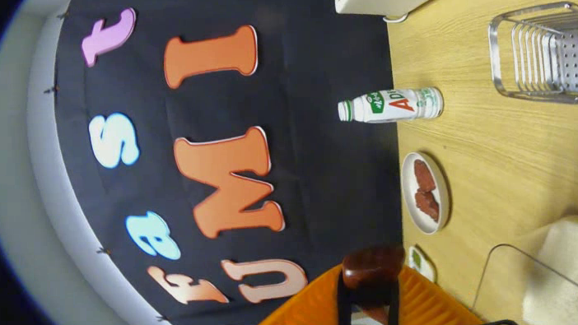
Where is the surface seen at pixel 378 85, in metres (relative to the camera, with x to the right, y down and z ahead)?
(0.260, -0.262, 0.731)

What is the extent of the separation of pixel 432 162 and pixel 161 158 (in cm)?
78.2

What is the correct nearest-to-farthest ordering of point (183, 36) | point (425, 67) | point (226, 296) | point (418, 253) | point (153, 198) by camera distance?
point (425, 67), point (418, 253), point (183, 36), point (153, 198), point (226, 296)

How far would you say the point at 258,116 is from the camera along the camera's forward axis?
0.765 metres

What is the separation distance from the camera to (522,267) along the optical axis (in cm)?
22.0

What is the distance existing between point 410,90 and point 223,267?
0.930 metres

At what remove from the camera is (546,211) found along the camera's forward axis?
0.609 ft

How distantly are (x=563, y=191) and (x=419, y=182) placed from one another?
0.371 m

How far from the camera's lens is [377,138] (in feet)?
2.564

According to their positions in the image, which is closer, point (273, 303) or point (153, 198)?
point (153, 198)

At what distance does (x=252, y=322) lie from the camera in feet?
3.446

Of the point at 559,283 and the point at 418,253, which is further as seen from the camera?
the point at 418,253

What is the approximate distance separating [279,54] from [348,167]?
442 mm

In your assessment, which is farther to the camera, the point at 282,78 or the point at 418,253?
the point at 282,78

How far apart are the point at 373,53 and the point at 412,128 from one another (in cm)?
31.5

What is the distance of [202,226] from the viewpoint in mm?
866

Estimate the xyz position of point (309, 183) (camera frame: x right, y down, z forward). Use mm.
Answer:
(62, 73, 826)

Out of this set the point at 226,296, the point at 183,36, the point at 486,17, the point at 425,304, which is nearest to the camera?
the point at 425,304

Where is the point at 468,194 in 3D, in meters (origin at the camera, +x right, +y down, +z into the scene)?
(0.292, 0.066, 0.362)

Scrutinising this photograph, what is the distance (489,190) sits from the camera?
11.89 inches

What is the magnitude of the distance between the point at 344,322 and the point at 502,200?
1.062 feet

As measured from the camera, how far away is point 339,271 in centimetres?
13.3

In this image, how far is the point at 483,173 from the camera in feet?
1.021
